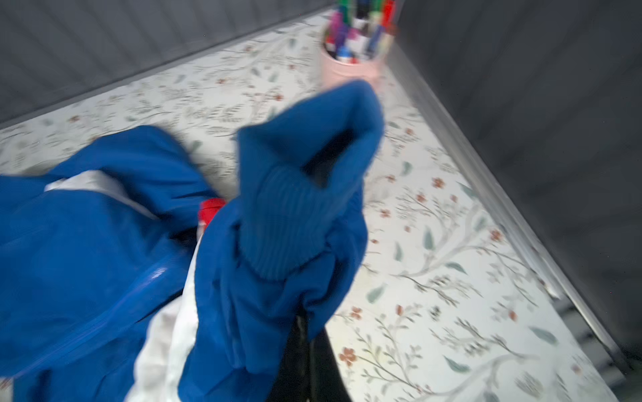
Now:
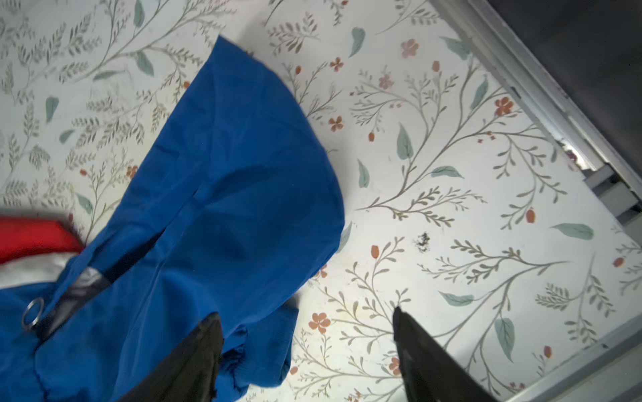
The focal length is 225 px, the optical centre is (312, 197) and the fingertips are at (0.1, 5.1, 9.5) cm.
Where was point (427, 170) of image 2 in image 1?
[442, 261]
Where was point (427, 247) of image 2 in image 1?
[437, 318]
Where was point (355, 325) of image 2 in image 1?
[376, 366]
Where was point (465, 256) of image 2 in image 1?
[465, 332]
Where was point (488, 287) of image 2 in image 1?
[480, 362]
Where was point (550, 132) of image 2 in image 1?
[527, 262]
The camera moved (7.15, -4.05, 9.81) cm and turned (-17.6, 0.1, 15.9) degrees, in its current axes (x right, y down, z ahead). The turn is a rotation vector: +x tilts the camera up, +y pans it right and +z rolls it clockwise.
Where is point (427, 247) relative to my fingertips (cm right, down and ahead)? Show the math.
In image 1: (437, 318)
Lens distortion: small, but non-square pixels can throw off triangulation
Depth by eye: about 20.6 cm
Right of the camera: about 10.6 cm
Down from the camera: about 4.3 cm
From the fingertips = (right, down, depth) - fingertips = (10.6, 4.3, 20.6) - (0.1, 5.1, 9.5) = (10.5, -0.8, 11.1) cm
Would the fingertips close on that exact spot? no
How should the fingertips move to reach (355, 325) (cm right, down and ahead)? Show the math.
In image 1: (376, 366)
Lens distortion: small
With the camera's turn undone = (376, 366) rotated by (17.6, -0.1, -15.9) degrees = (395, 257)
Disparity in y = 257 - 325 = -68 px
Pixels from centre = 257 - 197 = 60 px
Depth = (focal length * move down - pixels from centre * move ahead) / disparity = (225 * (-4.05) - 60 * 9.81) / (-68) = (-911.25 - 588.6) / (-68) = -1499.85 / (-68) = 22.1 cm
Right of the camera: about 4.3 cm
Down from the camera: about 11.7 cm
From the fingertips = (right, down, depth) - fingertips = (4.3, 11.7, 22.1) - (0.1, 5.1, 9.5) = (4.2, 6.6, 12.6) cm
Would the fingertips close on that exact spot? no
